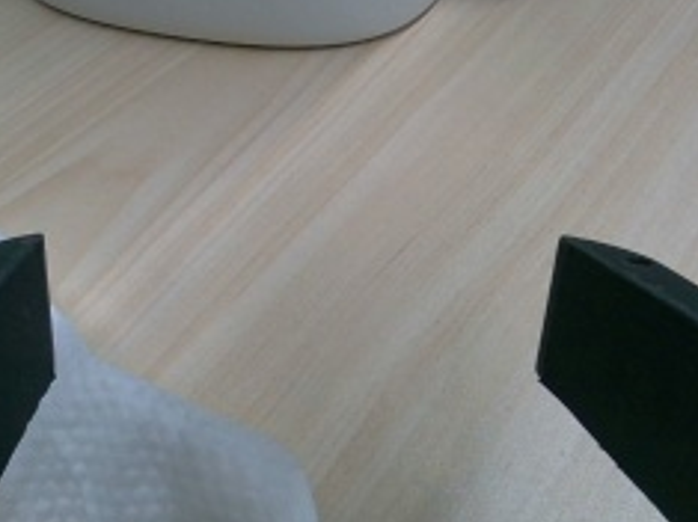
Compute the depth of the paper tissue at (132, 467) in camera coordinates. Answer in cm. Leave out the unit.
12.3

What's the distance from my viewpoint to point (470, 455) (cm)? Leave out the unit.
15.1

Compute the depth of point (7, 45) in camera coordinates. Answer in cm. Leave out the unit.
21.3

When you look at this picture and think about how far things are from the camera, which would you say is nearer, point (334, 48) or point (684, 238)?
point (684, 238)

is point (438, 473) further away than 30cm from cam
No

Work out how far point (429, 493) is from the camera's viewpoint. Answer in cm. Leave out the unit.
14.6

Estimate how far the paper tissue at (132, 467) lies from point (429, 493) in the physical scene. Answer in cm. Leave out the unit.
6.4

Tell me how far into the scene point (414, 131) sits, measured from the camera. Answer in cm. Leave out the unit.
20.2

